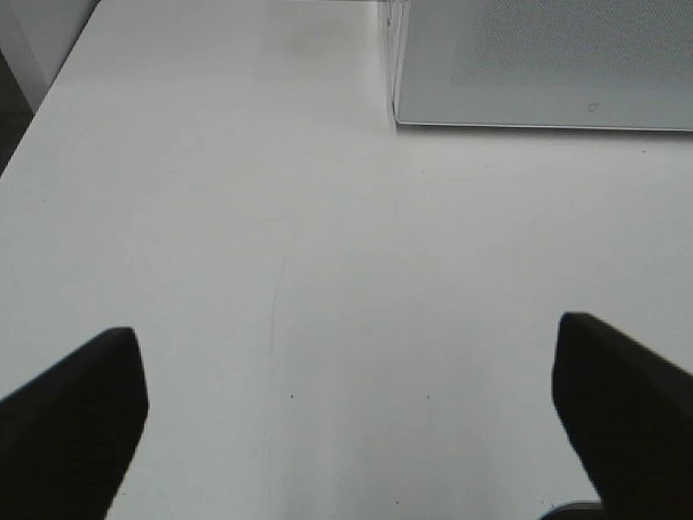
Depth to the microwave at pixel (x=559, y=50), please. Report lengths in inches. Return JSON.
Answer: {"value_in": 18}
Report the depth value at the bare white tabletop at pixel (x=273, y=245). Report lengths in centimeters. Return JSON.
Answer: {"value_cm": 46}
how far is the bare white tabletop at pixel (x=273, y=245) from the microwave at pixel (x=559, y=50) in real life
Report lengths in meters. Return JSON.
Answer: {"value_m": 0.29}
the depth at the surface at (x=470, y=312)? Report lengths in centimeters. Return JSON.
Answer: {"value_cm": 42}
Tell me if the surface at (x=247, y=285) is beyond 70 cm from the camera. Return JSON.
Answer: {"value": false}
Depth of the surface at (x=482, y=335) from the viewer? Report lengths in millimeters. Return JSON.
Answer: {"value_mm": 411}
